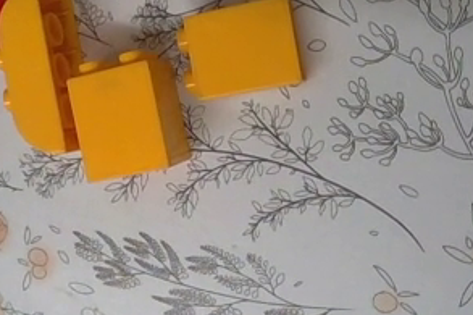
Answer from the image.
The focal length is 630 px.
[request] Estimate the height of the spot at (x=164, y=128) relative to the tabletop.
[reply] about 2.8 centimeters
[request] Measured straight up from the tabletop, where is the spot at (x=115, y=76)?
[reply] about 3.2 centimeters
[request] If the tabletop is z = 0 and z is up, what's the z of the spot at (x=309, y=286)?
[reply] about 0.0 centimeters
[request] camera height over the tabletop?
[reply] about 24.0 centimeters
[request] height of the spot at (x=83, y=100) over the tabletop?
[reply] about 3.2 centimeters
